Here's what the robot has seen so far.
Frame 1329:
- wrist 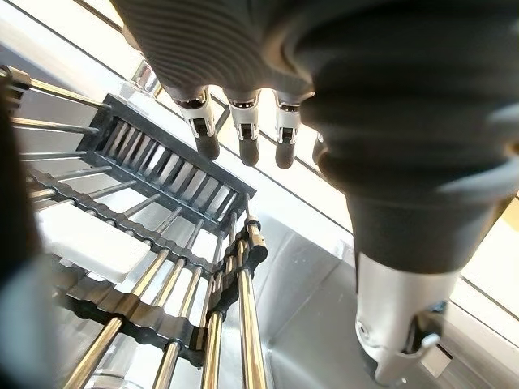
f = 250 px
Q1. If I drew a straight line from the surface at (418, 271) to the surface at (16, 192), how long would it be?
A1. Estimated: 20.7 cm.

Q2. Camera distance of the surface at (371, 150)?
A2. Looks like 5.7 cm.

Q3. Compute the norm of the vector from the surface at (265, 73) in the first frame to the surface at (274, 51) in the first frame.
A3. Somewhere around 1.7 cm.

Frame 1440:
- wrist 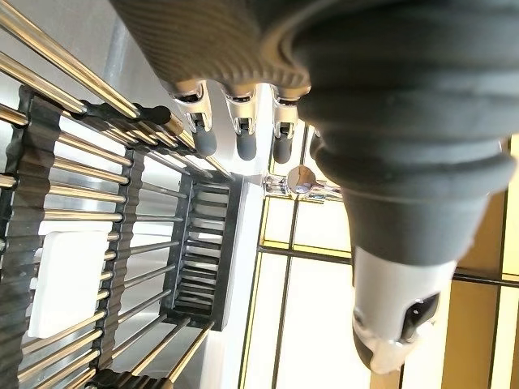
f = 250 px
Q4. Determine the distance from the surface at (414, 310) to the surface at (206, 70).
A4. About 9.9 cm apart.

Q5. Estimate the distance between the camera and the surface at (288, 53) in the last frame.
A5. About 6.2 cm from the camera.

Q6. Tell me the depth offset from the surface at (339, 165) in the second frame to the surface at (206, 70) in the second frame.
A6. Around 2.1 cm deeper.

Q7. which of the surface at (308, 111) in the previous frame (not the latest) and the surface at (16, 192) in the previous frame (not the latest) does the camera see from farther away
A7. That's the surface at (16, 192) in the previous frame (not the latest).

